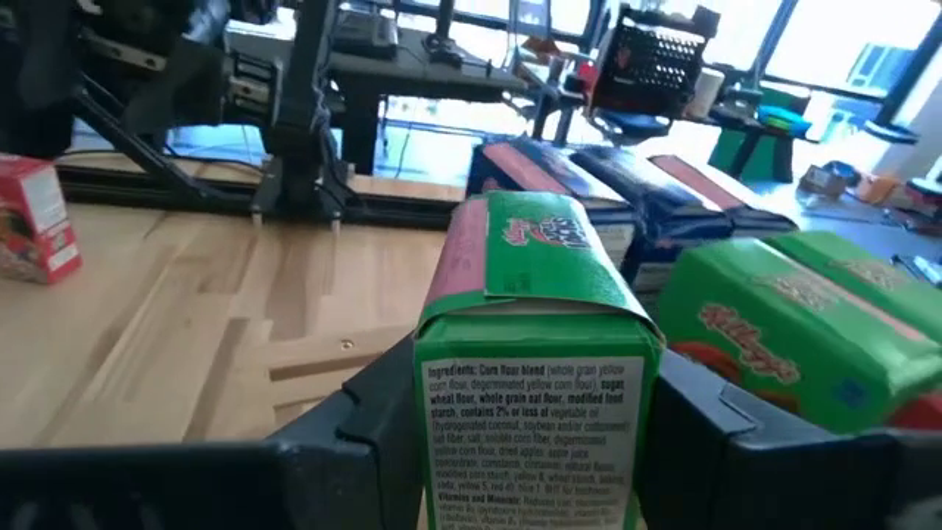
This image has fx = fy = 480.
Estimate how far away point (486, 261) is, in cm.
8.9
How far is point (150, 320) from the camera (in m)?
0.475
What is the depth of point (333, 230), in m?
0.687
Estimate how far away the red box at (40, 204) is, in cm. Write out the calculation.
Physical span ~ 12.3 cm
Edge pixels: (40, 161), (40, 281)
Apparent span = 281 - 161 = 120 px
Depth = focal length * physical span / apparent span = 480 * 12.3 / 120 = 49.2 cm
